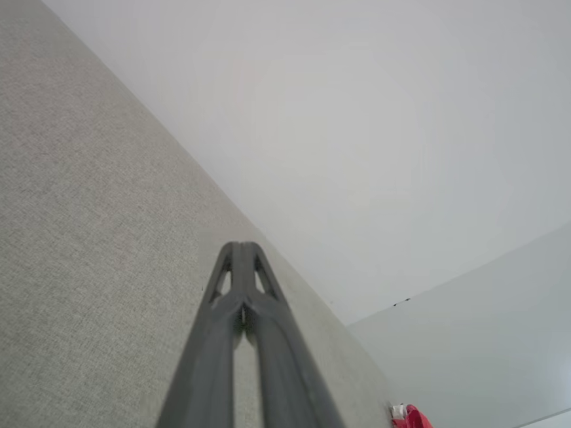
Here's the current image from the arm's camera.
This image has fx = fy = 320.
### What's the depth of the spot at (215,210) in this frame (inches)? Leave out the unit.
16.2

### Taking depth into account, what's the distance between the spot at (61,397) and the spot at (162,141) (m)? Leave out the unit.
0.311

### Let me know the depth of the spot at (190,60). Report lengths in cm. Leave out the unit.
54.6

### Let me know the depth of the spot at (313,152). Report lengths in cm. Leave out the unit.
65.5

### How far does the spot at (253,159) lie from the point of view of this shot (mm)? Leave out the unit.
652

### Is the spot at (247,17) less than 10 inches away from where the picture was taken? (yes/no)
no

